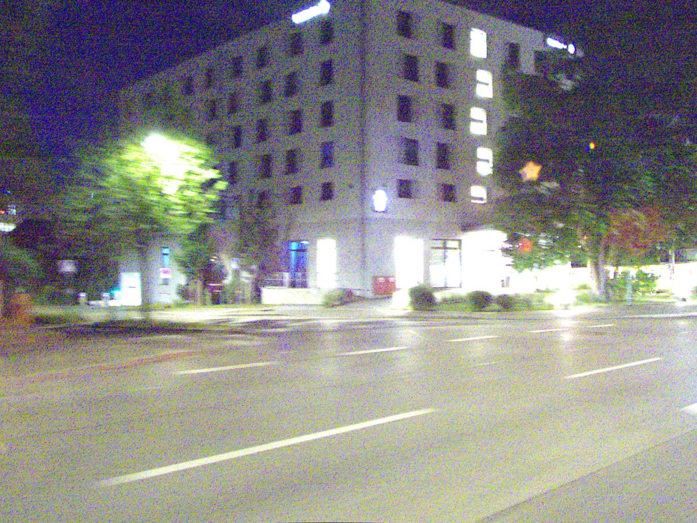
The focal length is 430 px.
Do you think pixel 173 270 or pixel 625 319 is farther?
pixel 173 270

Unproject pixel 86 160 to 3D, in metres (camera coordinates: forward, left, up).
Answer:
(16.43, 10.25, 3.80)

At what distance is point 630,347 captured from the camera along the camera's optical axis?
8747mm

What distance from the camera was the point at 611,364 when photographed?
7077mm

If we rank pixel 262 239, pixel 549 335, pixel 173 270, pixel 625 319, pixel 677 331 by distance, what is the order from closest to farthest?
1. pixel 549 335
2. pixel 677 331
3. pixel 625 319
4. pixel 262 239
5. pixel 173 270

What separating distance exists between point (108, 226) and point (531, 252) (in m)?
17.9

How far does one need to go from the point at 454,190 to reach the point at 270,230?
538 inches

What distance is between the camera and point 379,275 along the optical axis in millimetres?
28488

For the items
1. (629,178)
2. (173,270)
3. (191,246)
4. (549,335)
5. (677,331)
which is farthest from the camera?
(173,270)

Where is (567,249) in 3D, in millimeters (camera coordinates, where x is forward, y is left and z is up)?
(21510, -10753, 575)

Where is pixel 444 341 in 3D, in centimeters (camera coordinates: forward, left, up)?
(929, -206, -165)

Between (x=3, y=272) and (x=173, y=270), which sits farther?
(x=173, y=270)

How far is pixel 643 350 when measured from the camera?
8416mm

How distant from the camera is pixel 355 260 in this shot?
29.0 m

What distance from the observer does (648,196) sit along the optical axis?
17.4m

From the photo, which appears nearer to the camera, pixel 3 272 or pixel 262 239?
pixel 3 272

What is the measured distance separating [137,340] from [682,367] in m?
10.2

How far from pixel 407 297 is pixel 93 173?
48.4ft

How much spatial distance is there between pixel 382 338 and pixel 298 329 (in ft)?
11.3

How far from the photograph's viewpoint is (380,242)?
28.9 m

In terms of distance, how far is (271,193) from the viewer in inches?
1312

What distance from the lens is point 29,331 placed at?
33.8ft

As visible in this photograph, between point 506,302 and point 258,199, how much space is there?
72.3 ft
